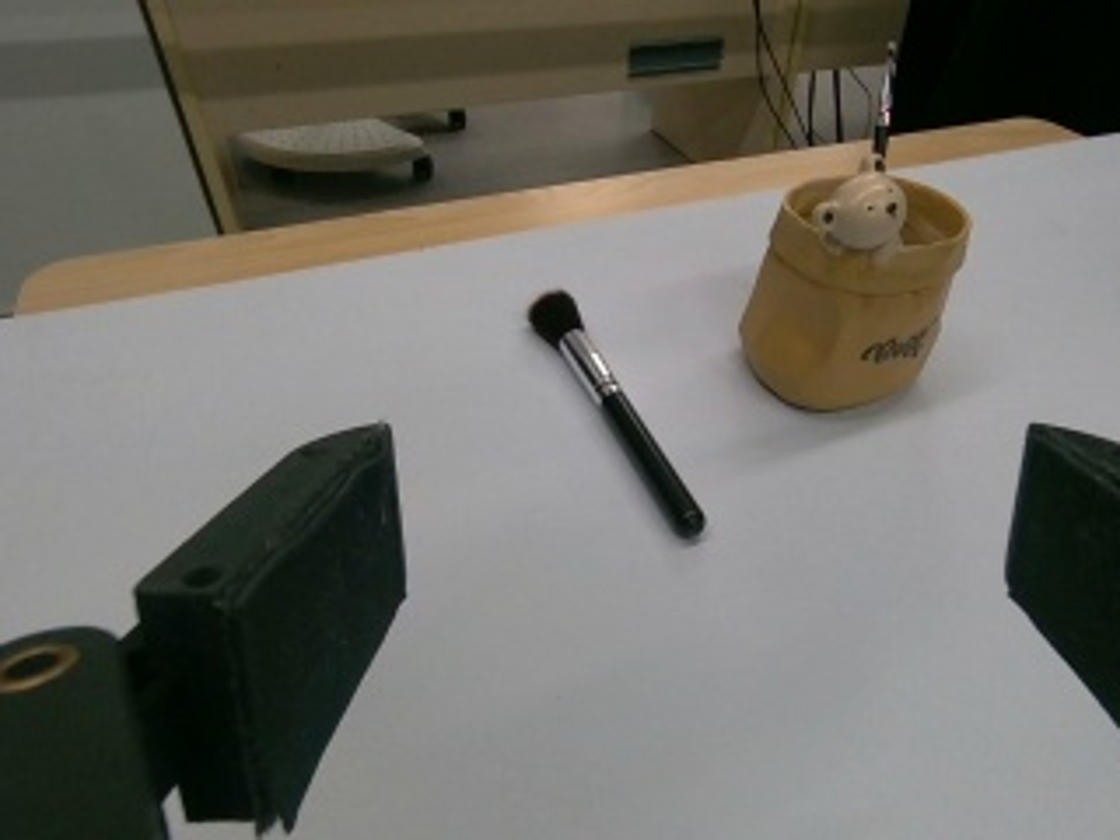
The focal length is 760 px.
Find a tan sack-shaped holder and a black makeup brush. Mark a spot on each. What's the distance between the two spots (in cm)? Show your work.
Tan sack-shaped holder: pixel (852, 302), depth ~ 29.1 cm
Black makeup brush: pixel (614, 411), depth ~ 30.8 cm
Difference across the image ~ 10.0 cm
Depth difference = 30.8 - 29.1 = 1.7 cm
Distance = sqrt(difference across the image**2 + depth difference**2) = sqrt(10.0**2 + 1.7**2) = 10.1 cm
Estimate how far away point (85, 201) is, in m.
1.194
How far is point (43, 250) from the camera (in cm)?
119.7
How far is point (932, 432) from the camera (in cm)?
32.1
